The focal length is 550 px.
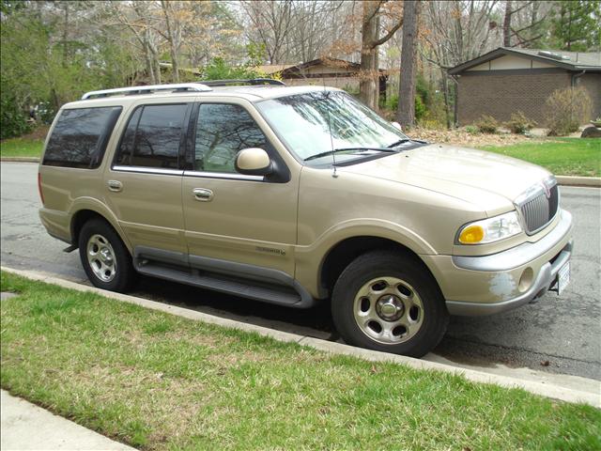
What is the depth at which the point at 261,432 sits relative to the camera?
2812 millimetres

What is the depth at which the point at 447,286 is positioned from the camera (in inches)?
135

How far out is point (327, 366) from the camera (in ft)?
11.2

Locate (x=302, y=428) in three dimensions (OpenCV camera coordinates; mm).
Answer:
(12, 1028, 2793)

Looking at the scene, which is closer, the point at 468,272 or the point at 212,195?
the point at 468,272

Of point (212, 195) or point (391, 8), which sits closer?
point (212, 195)

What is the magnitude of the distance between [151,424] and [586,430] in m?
2.18

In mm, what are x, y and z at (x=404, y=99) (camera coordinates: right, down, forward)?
(2422, -2948, 12891)

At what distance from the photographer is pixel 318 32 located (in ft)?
66.0

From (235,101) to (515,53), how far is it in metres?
3.27

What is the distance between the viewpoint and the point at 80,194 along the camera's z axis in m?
5.55

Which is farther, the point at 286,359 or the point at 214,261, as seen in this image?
the point at 214,261

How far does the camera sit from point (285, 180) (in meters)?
4.03

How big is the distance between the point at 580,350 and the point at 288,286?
216 cm

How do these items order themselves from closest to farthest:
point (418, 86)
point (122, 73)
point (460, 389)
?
point (460, 389)
point (418, 86)
point (122, 73)

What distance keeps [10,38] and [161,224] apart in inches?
1131

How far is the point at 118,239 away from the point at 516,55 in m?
4.56

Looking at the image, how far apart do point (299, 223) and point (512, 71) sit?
373 cm

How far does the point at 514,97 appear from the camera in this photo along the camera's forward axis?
672cm

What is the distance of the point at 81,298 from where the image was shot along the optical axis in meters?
4.98

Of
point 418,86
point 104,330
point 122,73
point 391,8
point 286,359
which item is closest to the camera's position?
point 286,359

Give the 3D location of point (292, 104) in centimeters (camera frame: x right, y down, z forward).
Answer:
(-7, -99, 455)

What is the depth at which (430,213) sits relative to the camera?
3441mm
